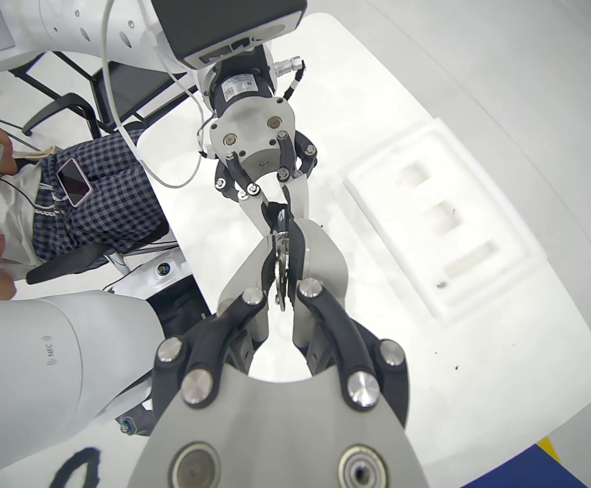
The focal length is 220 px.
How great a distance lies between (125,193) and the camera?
58.4cm

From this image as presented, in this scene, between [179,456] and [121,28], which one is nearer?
[179,456]

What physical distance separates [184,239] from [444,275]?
52.5 centimetres

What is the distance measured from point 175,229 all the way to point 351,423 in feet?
1.761

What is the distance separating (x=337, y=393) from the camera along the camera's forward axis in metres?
0.058

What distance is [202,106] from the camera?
53.9 cm

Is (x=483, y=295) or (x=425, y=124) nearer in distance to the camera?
(x=483, y=295)

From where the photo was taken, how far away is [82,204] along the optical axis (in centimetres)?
58.4

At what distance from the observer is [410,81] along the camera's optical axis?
1071mm

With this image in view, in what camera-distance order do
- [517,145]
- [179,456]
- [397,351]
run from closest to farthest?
1. [179,456]
2. [397,351]
3. [517,145]

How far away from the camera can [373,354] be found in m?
0.070

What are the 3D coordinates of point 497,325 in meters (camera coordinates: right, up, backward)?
(0.379, -0.164, -0.366)

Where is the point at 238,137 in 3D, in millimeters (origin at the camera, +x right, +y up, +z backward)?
(-41, 80, -181)

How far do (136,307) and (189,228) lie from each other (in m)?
0.191

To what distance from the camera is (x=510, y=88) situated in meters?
0.968

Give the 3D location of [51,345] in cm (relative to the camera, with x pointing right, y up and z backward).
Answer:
(-30.4, -14.4, -25.8)

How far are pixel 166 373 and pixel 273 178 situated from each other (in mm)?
451

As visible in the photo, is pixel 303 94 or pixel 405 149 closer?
pixel 405 149

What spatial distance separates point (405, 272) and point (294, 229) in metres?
0.363

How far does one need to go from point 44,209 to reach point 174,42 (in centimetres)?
77.4

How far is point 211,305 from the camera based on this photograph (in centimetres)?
46.8

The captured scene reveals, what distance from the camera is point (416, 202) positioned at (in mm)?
390

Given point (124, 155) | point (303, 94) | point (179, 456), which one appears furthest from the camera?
point (124, 155)
